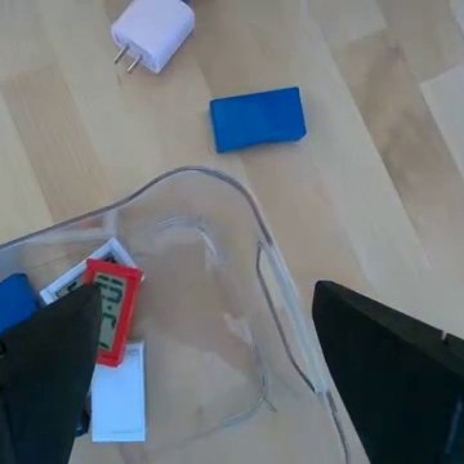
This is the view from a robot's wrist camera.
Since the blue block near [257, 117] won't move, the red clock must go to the right in the image to meet it.
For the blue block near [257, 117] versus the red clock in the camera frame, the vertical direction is up.
